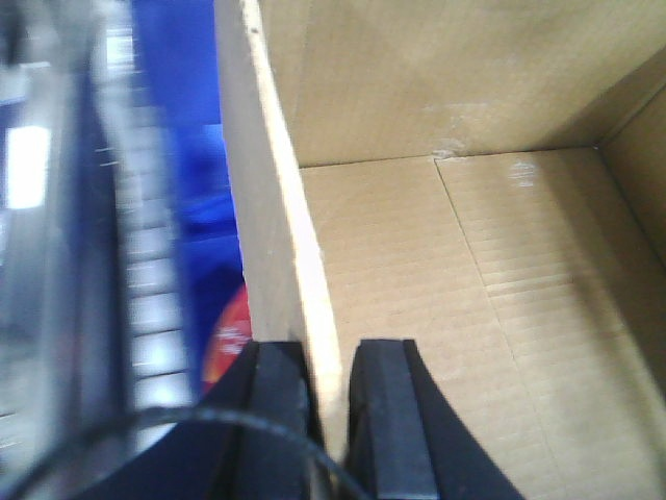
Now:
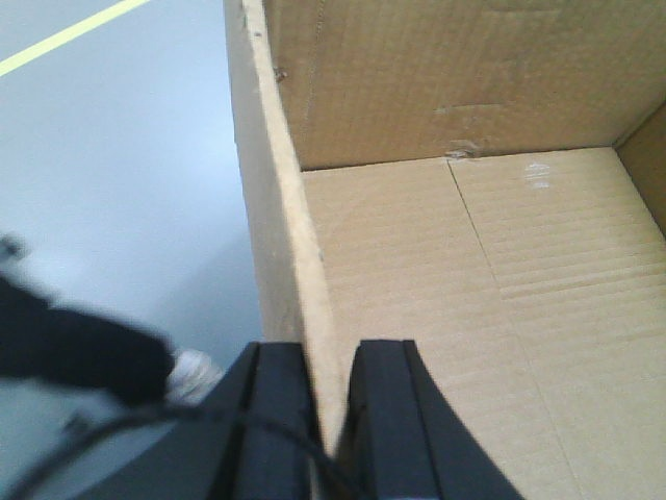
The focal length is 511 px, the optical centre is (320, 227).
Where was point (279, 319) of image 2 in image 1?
[274, 316]
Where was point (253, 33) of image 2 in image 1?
[249, 30]
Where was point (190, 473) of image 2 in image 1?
on the gripper
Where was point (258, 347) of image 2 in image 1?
on the gripper
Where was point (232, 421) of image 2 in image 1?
on the gripper
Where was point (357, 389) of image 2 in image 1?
on the gripper
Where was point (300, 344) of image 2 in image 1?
on the gripper
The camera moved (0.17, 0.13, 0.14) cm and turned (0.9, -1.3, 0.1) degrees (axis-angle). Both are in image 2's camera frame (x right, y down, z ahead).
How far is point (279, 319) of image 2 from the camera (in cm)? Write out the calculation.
In image 1: (274, 316)
Lens distortion: small
Without the rotation = (274, 316) rotated by (-0.9, 1.3, -0.1) degrees = (286, 324)
Parallax in x = 286 − 279 = 7 px, too small to triangulate
Estimated depth ≈ 13.9 cm
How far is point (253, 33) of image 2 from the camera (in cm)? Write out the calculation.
In image 1: (249, 30)
Lens distortion: small
Without the rotation = (249, 30) rotated by (-0.9, 1.3, -0.1) degrees = (261, 40)
Parallax in x = 261 − 253 = 8 px, too small to triangulate
Estimated depth ≈ 14.2 cm
